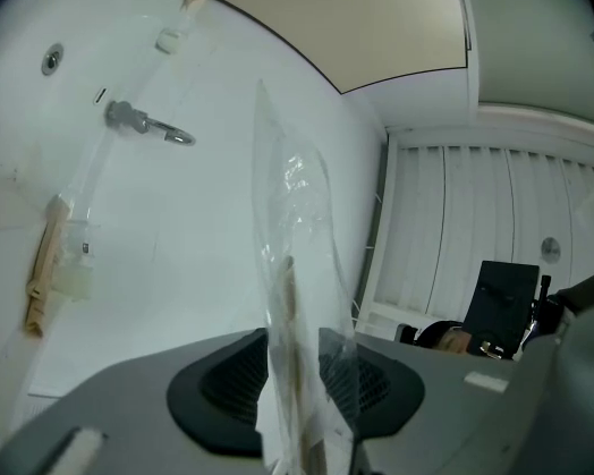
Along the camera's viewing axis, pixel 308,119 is 86.1 centimetres out.
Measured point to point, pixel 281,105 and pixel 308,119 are 20.3 centimetres apart.
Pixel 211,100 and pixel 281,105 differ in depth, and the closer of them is pixel 211,100.
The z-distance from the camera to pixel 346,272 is 139.4 centimetres.
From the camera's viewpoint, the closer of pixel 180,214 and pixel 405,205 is pixel 180,214.
